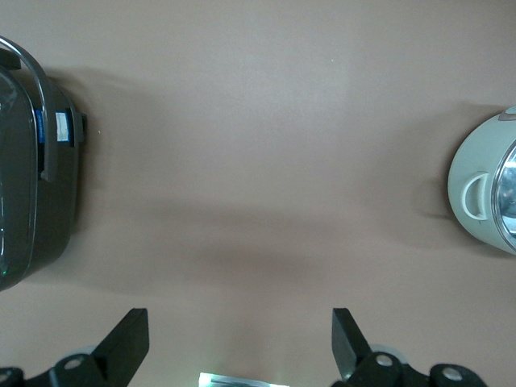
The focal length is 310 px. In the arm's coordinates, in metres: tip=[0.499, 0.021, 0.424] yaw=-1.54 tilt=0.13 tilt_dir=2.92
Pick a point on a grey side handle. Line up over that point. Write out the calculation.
Grey side handle: pixel (49, 173)
Where the gripper would land: (262, 181)
Offset right in the picture ~ -0.306 m
Offset up in the picture ~ 0.039 m
Picture right, in the arm's axes = (cos(yaw), sin(yaw)) = (cos(-1.54), sin(-1.54)) = (0.031, -1.000)
Picture up, in the arm's axes = (-sin(yaw), cos(yaw)) = (1.000, 0.031)
Move = offset right * picture right + offset up * picture up = -0.306 * (0.031, -1.000) + 0.039 * (1.000, 0.031) = (0.030, 0.307) m
New position = tip + move = (0.499, 0.021) + (0.030, 0.307) = (0.529, 0.328) m
Distance to move = sqrt(0.030**2 + 0.307**2) = 0.308 m
Lined up before the move (within 0.02 m)? 0.308 >= 0.02, so no
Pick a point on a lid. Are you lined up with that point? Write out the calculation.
Lid: pixel (18, 157)
Where the gripper would land: (262, 181)
Offset right in the picture ~ -0.327 m
Offset up in the picture ~ 0.066 m
Picture right, in the arm's axes = (cos(yaw), sin(yaw)) = (cos(-1.54), sin(-1.54)) = (0.031, -1.000)
Picture up, in the arm's axes = (-sin(yaw), cos(yaw)) = (1.000, 0.031)
Move = offset right * picture right + offset up * picture up = -0.327 * (0.031, -1.000) + 0.066 * (1.000, 0.031) = (0.056, 0.329) m
New position = tip + move = (0.499, 0.021) + (0.056, 0.329) = (0.555, 0.350) m
Distance to move = sqrt(0.056**2 + 0.329**2) = 0.334 m
Lined up (within 0.02 m)? 0.334 >= 0.02, so no
